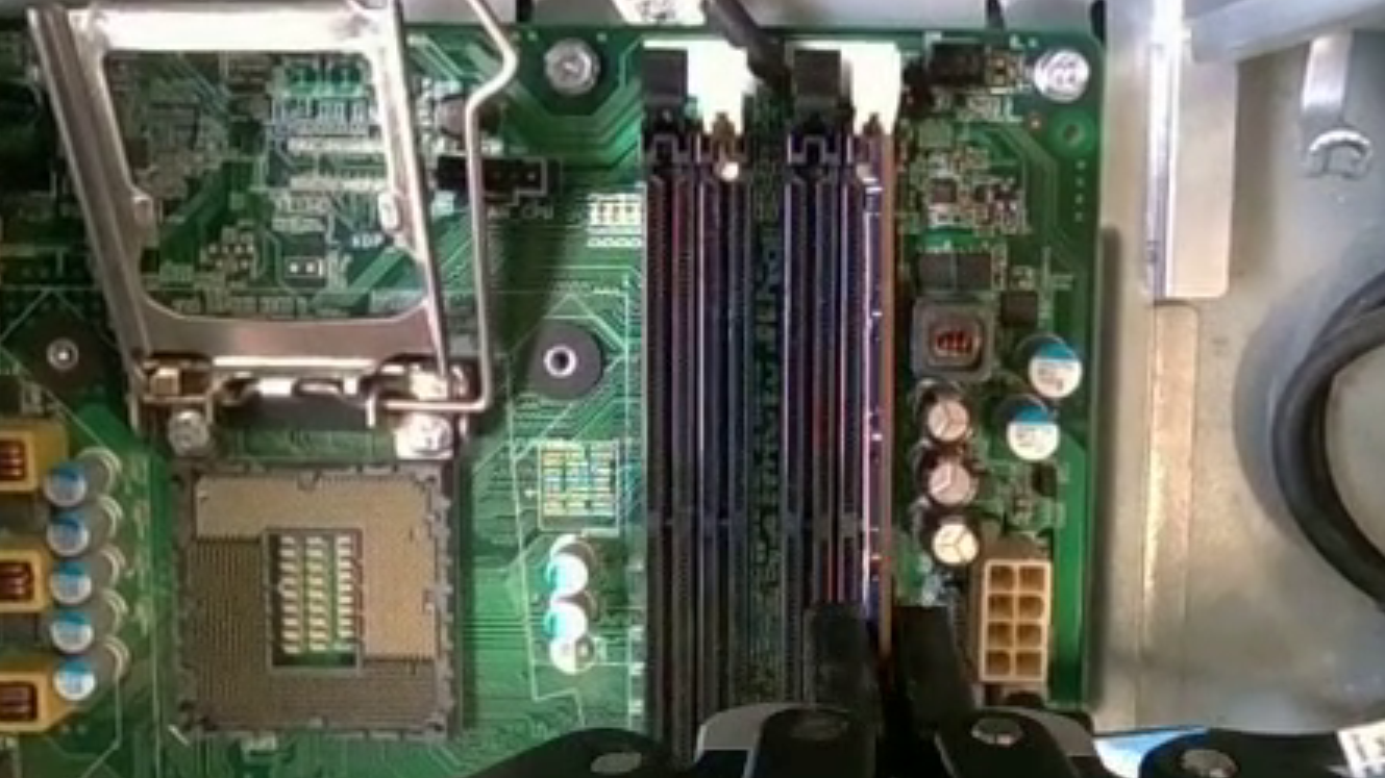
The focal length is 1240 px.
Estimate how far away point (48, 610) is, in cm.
18.7
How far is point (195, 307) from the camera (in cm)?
18.2
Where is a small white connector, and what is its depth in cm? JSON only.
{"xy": [1011, 623], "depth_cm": 17.9}
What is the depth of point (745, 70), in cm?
16.6
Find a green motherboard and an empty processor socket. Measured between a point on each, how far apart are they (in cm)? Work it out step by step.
Green motherboard: at (995, 220), depth ≈ 18.5 cm
Empty processor socket: at (307, 585), depth ≈ 18.8 cm
Gap in the image plane ≈ 11.8 cm
Depth gap = 18.8 - 18.5 = 0.3 cm
Distance = √(gap in the image plane² + depth gap²) = √(11.8² + 0.3²) = 11.8 cm
